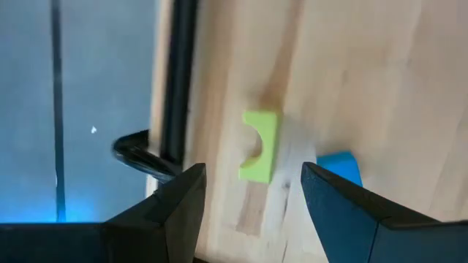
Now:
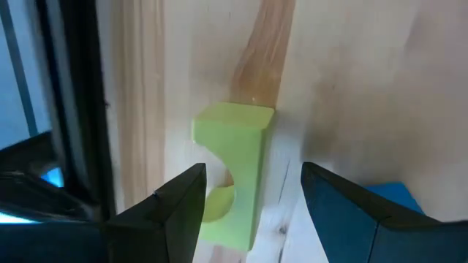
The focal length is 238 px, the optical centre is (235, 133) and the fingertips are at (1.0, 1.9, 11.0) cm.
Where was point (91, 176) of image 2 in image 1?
[177, 152]
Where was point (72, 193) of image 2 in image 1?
[166, 160]
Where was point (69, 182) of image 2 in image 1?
[163, 154]
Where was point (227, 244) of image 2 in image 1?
[256, 180]
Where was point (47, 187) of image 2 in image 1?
[151, 156]
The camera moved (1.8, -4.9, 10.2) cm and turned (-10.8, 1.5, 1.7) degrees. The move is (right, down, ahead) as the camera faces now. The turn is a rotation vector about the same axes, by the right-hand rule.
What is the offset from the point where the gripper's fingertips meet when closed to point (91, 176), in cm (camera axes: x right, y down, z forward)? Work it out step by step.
In image 1: (177, 152)
Lens distortion: small
Corrected for the turn = (177, 152) rotated by (10.8, -1.5, -1.7) degrees = (170, 109)
Disparity in x = 170 - 91 = 79 px
Pixels from centre = 170 - 235 = -65 px
Depth = (focal length * move right - pixels from centre * move ahead) / disparity = (238 * 1.8 - (-65) * 10.2) / 79 = (428.4 - (-663)) / 79 = 1091.4 / 79 = 13.8 cm
Right of the camera ~ -8.5 cm
Down from the camera ~ 2.5 cm
From the fingertips = (right, down, depth) - fingertips = (-8.5, 2.5, 13.8) - (1.0, 1.9, 11.0) = (-9.5, 0.6, 2.8) cm
Would closing now pinch that exact spot? no
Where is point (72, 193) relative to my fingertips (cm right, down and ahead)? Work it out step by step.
In image 1: (166, 160)
Lens distortion: small
Corrected for the turn = (166, 160) rotated by (10.8, -1.5, -1.7) degrees = (160, 117)
Disparity in x = 160 - 72 = 88 px
Pixels from centre = 160 - 235 = -75 px
Depth = (focal length * move right - pixels from centre * move ahead) / disparity = (238 * 1.8 - (-75) * 10.2) / 88 = (428.4 - (-765)) / 88 = 1193.4 / 88 = 13.6 cm
Right of the camera ~ -9.5 cm
Down from the camera ~ 3.5 cm
From the fingertips = (right, down, depth) - fingertips = (-9.5, 3.5, 13.6) - (1.0, 1.9, 11.0) = (-10.5, 1.6, 2.6) cm
Would closing now pinch that exact spot? no
